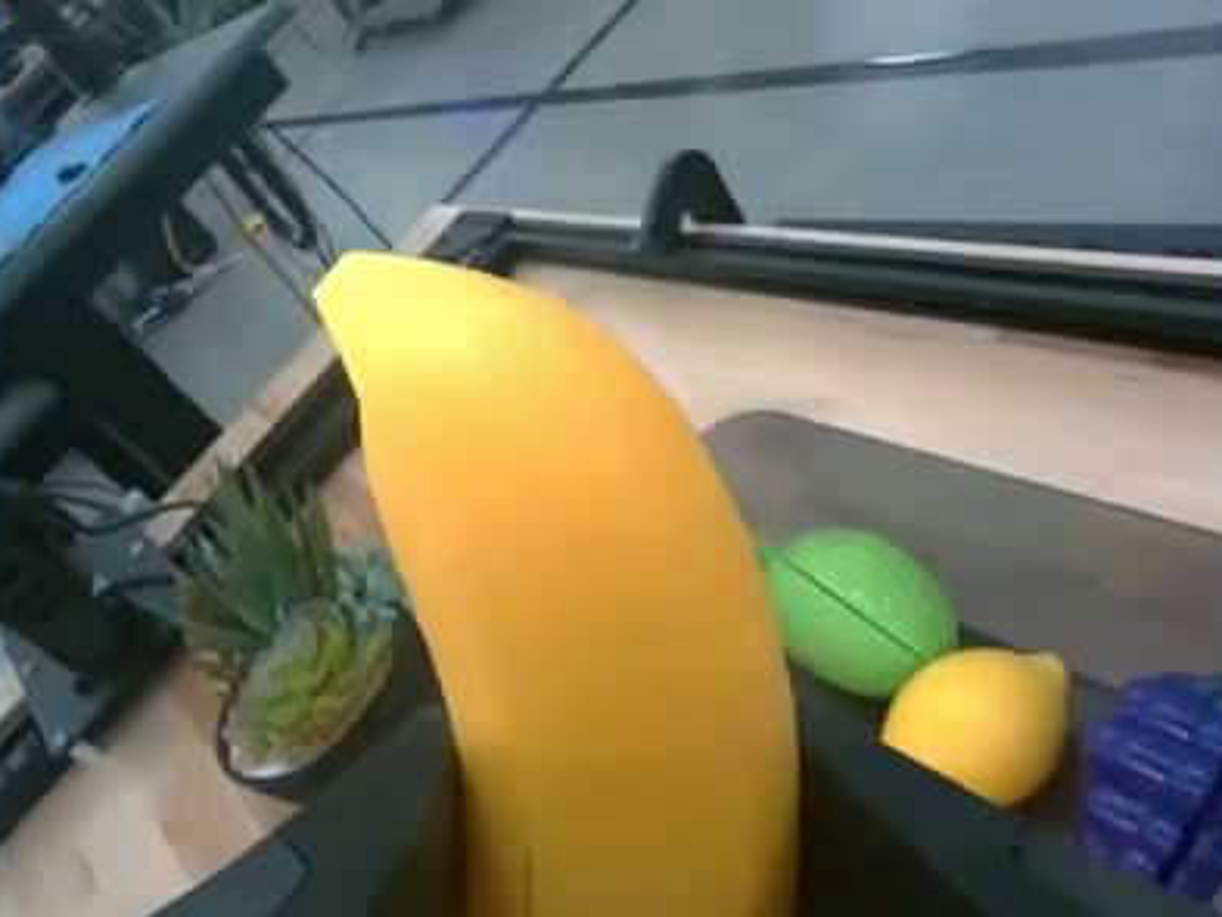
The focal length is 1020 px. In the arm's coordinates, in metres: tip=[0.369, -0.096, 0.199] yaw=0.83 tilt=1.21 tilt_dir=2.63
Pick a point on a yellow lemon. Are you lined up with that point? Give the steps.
Yellow lemon: at (974, 719)
Where the gripper would land if lowered vertically: (617, 738)
Offset right in the picture ≈ 0.029 m
Offset up in the picture ≈ 0.102 m
Picture right, in the arm's axes = (cos(yaw), sin(yaw)) = (cos(0.83), sin(0.83)) = (0.675, 0.738)
Picture up, in the arm's axes = (-sin(yaw), cos(yaw)) = (-0.738, 0.675)
Move = offset right * picture right + offset up * picture up = 0.029 * (0.675, 0.738) + 0.102 * (-0.738, 0.675) = (-0.056, 0.090) m
Goal = tip + move = (0.369, -0.096) + (-0.056, 0.090) = (0.313, -0.006) m
Distance to move = sqrt((-0.056)^2 + 0.090^2) = 0.106 m
Lined up (within 0.02 m)? 0.106 >= 0.02, so no
